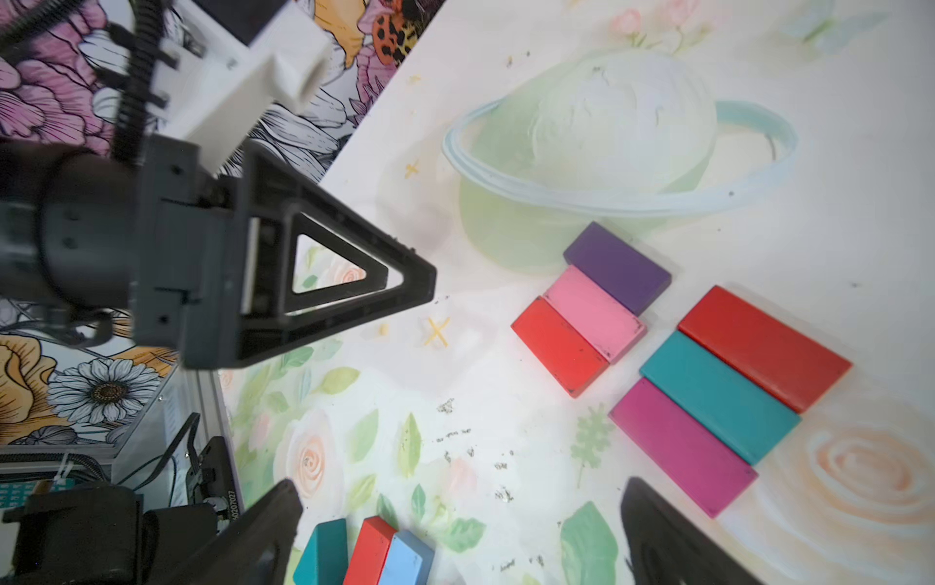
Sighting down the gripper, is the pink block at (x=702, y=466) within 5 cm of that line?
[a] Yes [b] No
b
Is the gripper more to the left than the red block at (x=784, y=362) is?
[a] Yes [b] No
a
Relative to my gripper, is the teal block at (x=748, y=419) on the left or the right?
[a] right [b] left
a
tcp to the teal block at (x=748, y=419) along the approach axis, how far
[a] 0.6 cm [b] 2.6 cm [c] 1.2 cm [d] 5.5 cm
d
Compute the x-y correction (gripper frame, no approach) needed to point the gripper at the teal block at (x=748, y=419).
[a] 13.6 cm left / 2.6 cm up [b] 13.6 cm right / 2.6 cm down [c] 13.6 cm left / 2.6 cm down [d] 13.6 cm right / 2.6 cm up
b
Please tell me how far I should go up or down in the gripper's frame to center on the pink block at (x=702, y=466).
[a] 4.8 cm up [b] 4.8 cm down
b
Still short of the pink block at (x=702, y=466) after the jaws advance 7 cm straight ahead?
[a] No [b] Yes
a
